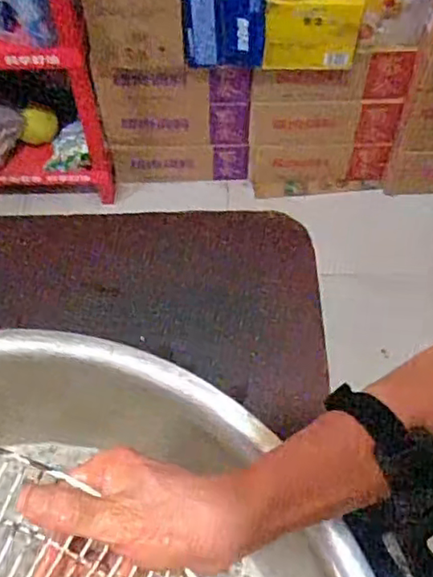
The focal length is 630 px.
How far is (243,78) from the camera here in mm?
1400

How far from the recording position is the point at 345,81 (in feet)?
4.629

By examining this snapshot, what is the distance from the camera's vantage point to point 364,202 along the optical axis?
172.7 cm

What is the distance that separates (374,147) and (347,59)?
29.6 centimetres

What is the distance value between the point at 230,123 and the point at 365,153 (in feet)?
1.167

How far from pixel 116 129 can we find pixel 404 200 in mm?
790

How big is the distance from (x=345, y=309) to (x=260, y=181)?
1.359 feet

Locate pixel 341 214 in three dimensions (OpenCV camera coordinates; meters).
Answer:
(0.347, -0.208, 1.760)

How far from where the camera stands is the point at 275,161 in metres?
1.628

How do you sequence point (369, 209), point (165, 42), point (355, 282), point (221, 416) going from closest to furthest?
point (221, 416) < point (165, 42) < point (355, 282) < point (369, 209)

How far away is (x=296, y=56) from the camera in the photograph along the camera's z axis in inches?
52.47

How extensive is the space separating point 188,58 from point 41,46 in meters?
0.316

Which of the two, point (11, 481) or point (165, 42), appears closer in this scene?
point (11, 481)

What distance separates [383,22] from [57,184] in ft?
2.868

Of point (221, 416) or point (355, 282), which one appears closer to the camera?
point (221, 416)

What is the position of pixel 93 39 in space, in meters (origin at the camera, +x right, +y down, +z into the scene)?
(-0.262, -0.530, 1.300)

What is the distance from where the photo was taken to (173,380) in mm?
548

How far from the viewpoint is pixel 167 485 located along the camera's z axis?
369 mm

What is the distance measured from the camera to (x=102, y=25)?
4.165ft

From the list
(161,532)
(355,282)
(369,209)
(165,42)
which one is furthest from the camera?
(369,209)

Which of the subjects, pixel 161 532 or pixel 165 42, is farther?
pixel 165 42

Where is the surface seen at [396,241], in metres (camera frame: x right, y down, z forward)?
(0.507, -0.136, 1.800)

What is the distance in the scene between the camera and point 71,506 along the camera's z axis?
0.347 m
